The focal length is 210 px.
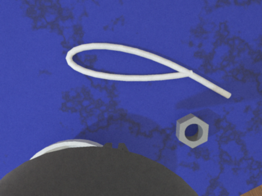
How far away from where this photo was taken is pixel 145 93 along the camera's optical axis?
199mm

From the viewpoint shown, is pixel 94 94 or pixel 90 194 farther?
pixel 94 94

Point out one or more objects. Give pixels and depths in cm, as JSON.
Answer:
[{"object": "nut", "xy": [196, 137], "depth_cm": 19.8}]

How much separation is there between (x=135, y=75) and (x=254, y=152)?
0.139 metres

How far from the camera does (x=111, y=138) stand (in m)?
0.206

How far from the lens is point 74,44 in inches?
7.56

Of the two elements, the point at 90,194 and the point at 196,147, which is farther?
the point at 196,147

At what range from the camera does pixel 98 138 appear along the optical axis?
0.206m

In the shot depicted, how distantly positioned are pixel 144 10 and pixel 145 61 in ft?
0.147

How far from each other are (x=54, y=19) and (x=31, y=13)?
2.0cm

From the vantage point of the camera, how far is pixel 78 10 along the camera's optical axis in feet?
0.616

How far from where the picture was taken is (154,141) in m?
0.207

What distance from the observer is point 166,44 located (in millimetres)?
193

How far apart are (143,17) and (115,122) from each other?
0.099m

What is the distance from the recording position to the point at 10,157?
20.8cm

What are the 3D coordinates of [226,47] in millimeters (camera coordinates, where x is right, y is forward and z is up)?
(86, 193, 46)

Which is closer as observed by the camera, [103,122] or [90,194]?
[90,194]

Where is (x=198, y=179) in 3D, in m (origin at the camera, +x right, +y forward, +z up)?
(0.067, 0.213, -0.081)
